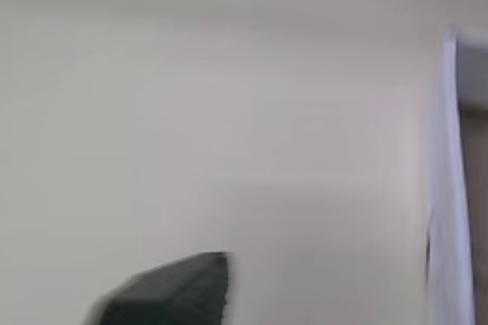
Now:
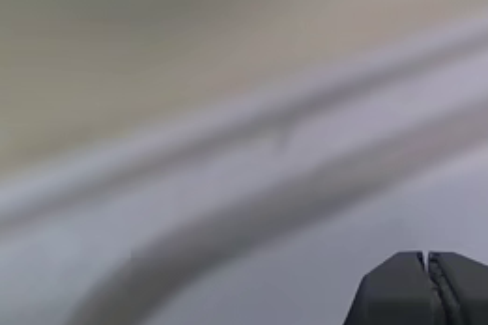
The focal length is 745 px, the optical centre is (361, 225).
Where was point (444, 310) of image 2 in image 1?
on the gripper
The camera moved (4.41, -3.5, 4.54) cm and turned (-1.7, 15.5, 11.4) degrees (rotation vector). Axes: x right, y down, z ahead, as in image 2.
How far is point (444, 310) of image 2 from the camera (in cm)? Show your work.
Same point in image 1: it moves with the camera, so can't triangulate
Depth ≈ 7.7 cm
